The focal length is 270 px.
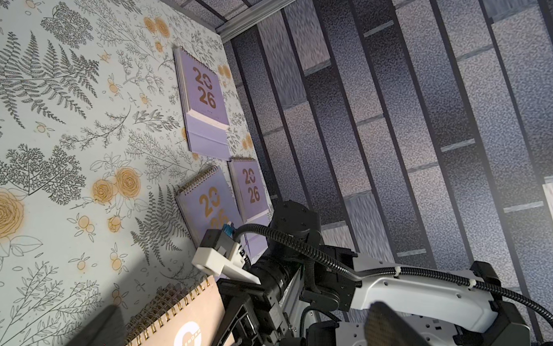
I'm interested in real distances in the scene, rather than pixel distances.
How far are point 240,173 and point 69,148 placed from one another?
1.302 ft

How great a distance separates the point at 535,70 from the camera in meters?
0.681

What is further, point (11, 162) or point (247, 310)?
point (247, 310)

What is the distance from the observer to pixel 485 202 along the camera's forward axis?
752 millimetres

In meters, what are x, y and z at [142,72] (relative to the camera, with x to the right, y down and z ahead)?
(-0.226, -0.157, 0.429)

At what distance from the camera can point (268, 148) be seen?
88.4 centimetres

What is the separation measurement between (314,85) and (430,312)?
1.928 ft

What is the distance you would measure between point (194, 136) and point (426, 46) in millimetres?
616

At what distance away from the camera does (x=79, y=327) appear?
0.841 ft

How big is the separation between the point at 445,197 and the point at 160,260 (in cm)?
71.3

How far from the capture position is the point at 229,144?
2.211ft

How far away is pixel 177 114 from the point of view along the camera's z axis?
0.495m

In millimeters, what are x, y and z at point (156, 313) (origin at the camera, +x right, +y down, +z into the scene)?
(-155, 168, 343)

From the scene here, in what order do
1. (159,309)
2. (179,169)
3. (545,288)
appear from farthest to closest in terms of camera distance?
(545,288), (179,169), (159,309)

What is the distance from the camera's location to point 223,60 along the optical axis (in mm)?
765

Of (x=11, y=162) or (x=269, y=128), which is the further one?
(x=269, y=128)

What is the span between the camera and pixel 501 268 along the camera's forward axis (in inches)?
30.22

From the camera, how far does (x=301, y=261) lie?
0.391m

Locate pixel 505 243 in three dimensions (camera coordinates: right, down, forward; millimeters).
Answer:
(551, 157, 755)

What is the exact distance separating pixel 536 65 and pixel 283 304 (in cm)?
75.0

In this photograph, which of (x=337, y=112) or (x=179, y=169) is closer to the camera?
(x=179, y=169)

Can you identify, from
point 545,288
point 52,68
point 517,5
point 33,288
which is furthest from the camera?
point 545,288

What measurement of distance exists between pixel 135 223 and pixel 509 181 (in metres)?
0.828
